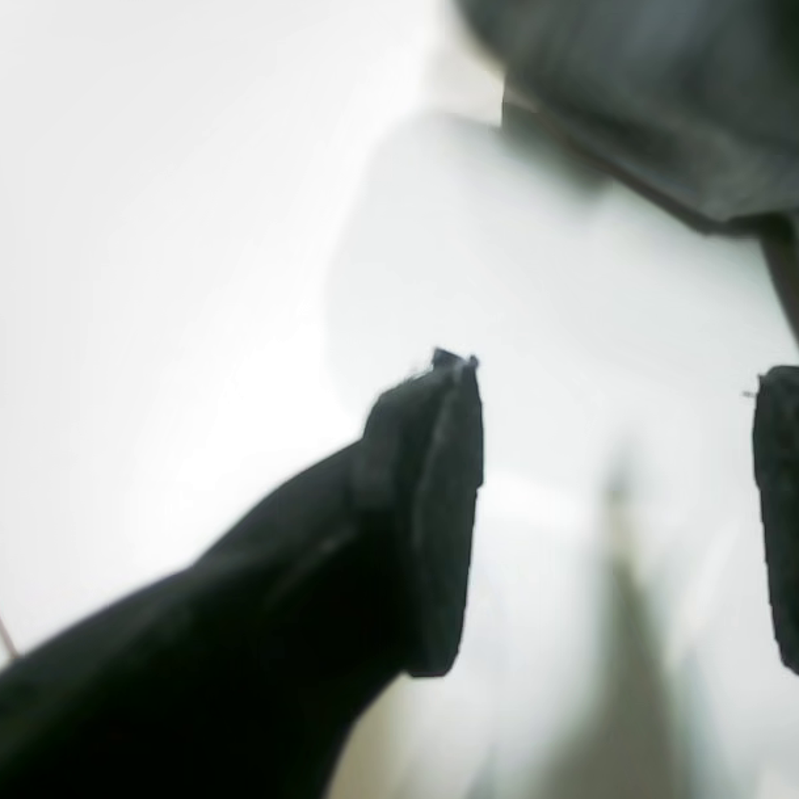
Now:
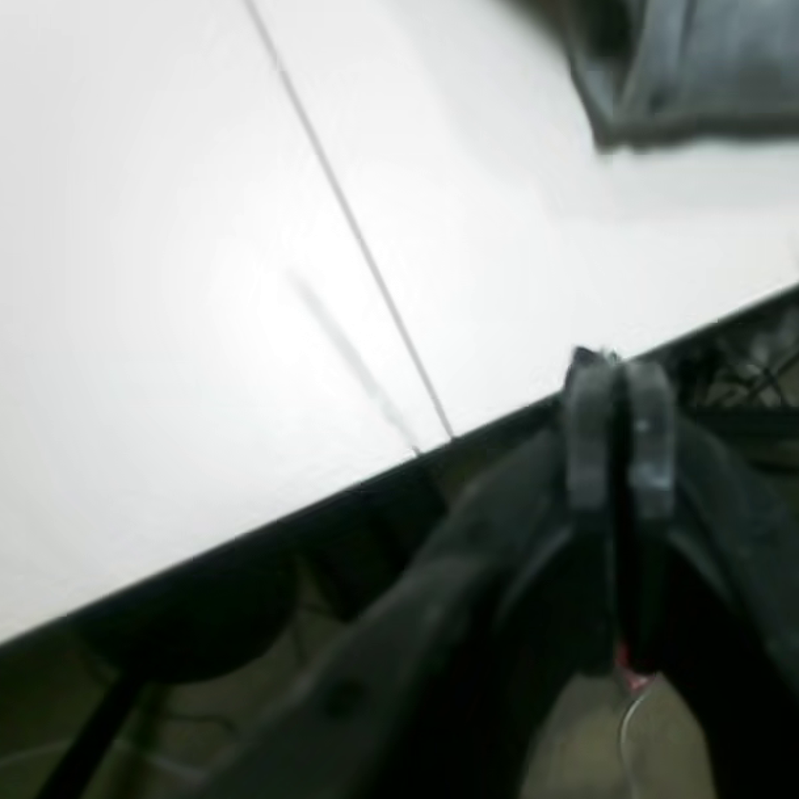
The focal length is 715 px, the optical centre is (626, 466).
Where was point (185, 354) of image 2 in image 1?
out of view
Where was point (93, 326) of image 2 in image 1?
out of view
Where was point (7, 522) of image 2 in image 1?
out of view
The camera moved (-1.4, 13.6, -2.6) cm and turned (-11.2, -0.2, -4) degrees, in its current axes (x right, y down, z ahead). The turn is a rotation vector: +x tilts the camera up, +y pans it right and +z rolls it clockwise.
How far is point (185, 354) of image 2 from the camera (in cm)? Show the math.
Match in image 1: out of view, so can't triangulate
Depth by eye: about 16.2 cm
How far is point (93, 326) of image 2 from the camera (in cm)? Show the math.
Match in image 1: out of view, so can't triangulate
Depth by eye: about 15.4 cm
